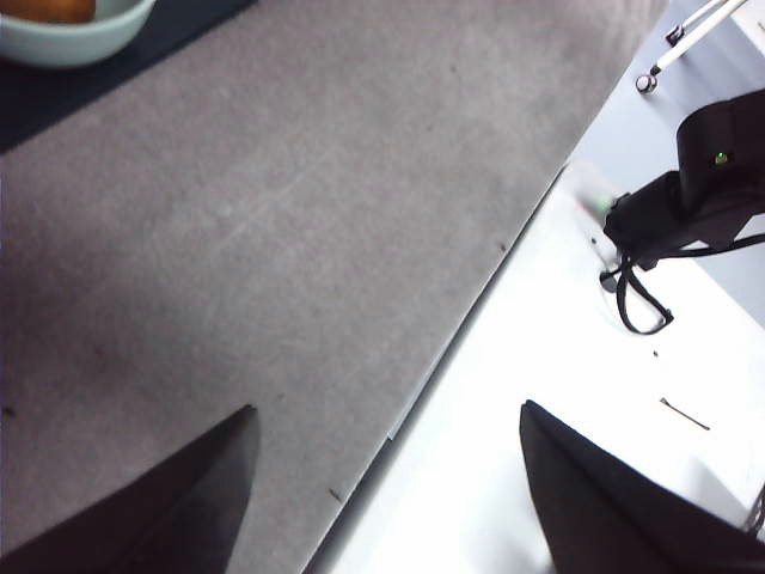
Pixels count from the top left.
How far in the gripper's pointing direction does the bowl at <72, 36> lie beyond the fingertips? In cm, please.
The bowl at <72, 36>: 17.5 centimetres.
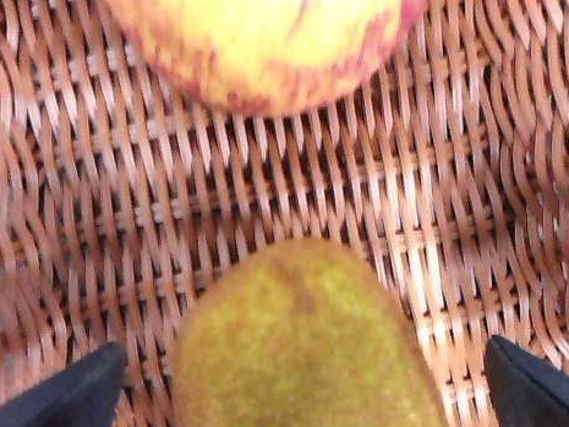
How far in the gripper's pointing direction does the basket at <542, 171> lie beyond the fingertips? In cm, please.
The basket at <542, 171>: 3.7 centimetres.
